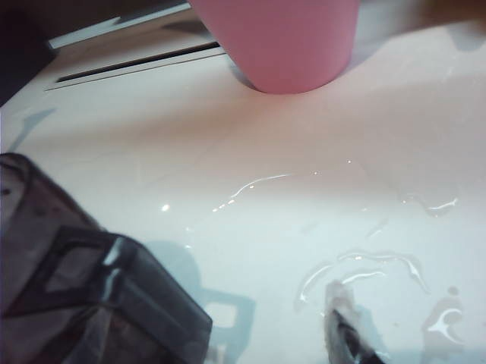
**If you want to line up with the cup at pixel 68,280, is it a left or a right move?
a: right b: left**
b

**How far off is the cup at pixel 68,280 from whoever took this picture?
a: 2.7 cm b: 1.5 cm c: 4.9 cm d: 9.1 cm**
d

